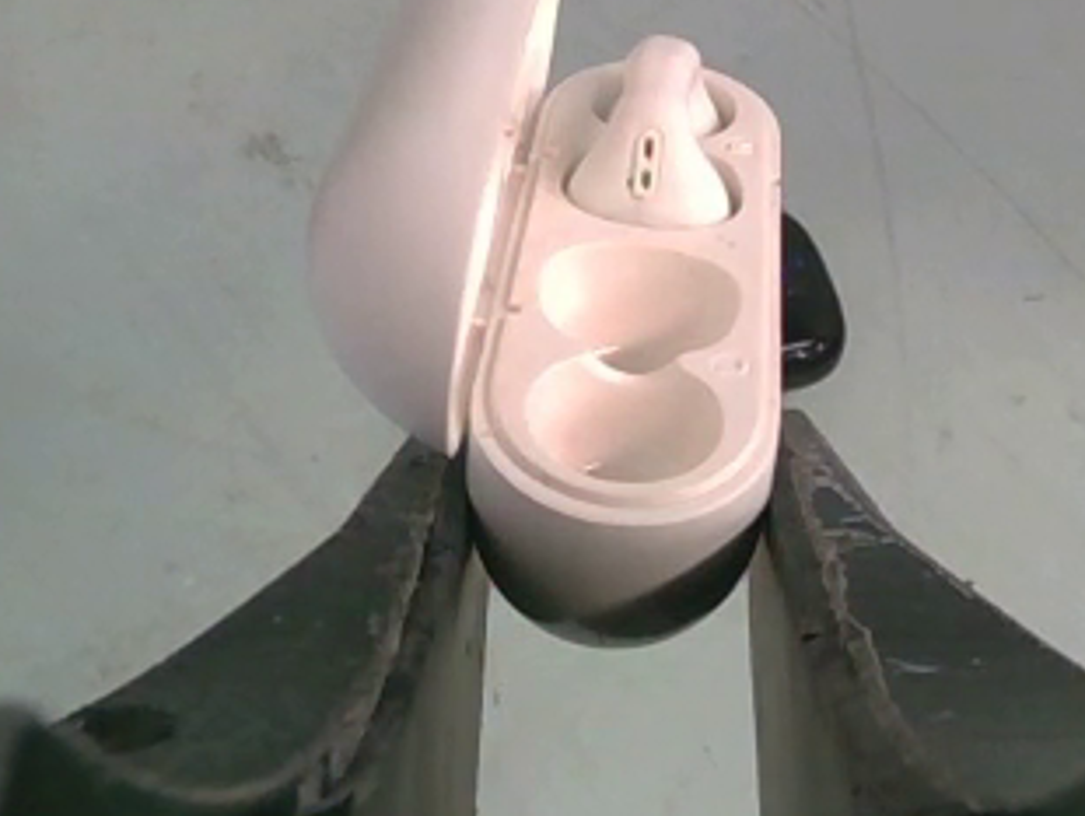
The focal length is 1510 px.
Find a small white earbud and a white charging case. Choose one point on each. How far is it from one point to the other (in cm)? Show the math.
Small white earbud: pixel (642, 180), depth ≈ 13.2 cm
White charging case: pixel (558, 337), depth ≈ 12.0 cm
Difference in the image plane ≈ 1.5 cm
Depth difference = 13.2 − 12.0 = 1.2 cm
Total distance = √(difference in the image plane² + depth difference²) = √(1.5² + 1.2²) = 1.9 cm
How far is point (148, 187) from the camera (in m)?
0.387
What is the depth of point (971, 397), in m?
0.404
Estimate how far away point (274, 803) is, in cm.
5.0
